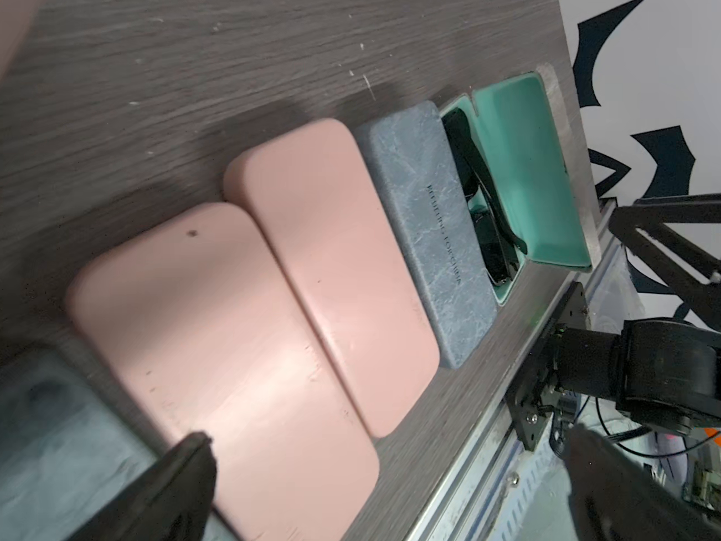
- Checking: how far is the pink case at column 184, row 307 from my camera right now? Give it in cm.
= 13.8
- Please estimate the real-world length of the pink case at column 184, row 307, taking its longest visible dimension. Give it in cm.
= 15.9
